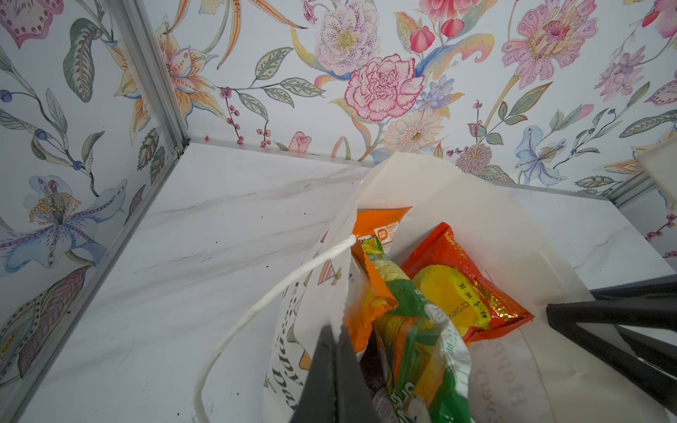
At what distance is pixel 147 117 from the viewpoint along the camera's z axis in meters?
0.46

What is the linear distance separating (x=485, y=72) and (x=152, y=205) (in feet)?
2.20

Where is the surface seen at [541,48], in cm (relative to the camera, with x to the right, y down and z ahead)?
(38.5, -27.5, 44.1)

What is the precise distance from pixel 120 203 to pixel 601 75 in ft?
3.12

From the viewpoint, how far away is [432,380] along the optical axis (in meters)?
0.11

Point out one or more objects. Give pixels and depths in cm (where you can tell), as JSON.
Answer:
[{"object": "cord handle", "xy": [329, 257]}, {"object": "paper bag", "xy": [458, 205], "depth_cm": 18.9}]

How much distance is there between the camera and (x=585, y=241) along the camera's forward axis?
53.7 cm

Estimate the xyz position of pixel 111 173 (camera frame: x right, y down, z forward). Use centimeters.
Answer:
(-37.7, -5.2, 39.9)

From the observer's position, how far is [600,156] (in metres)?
0.62

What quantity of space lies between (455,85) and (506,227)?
16.03 inches

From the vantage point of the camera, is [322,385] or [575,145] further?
[575,145]

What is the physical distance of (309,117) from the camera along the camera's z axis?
52.7 cm

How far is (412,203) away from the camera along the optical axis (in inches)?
7.63

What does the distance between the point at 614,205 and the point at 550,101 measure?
38.0 cm

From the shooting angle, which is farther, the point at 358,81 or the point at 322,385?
the point at 358,81

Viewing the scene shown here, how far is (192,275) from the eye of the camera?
35.9 centimetres

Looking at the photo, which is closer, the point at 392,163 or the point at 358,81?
the point at 392,163

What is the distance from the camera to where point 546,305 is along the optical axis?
0.556 feet
